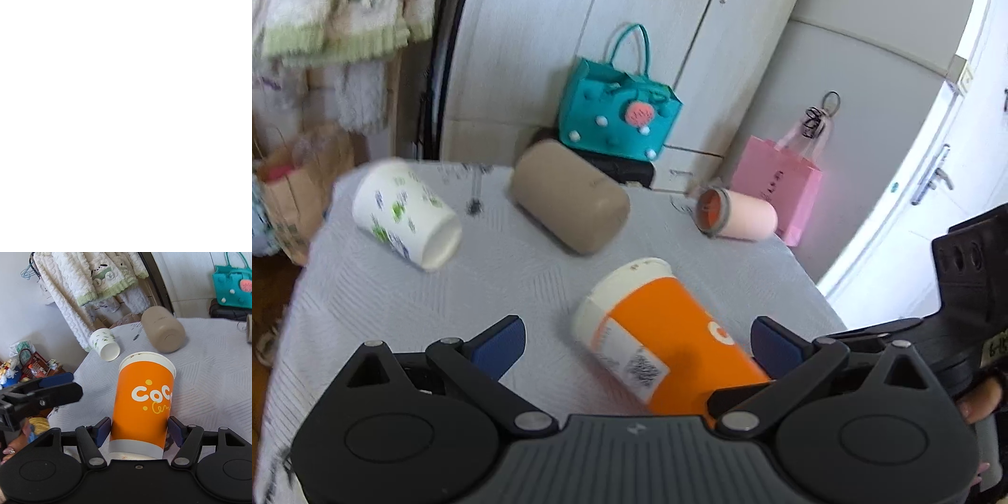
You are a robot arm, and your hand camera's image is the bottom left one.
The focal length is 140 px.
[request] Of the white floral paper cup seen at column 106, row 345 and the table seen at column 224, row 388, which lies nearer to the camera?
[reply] The table is closer to the camera.
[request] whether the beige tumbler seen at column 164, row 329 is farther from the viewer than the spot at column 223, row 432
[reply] Yes.
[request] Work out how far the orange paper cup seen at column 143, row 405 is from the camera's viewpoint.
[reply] That's 13.9 cm.
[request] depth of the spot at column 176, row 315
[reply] Maybe 94.4 cm.
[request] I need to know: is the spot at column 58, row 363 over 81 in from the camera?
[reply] No.
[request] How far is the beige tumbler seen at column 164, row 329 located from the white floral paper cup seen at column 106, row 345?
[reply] Estimated: 14.6 cm.
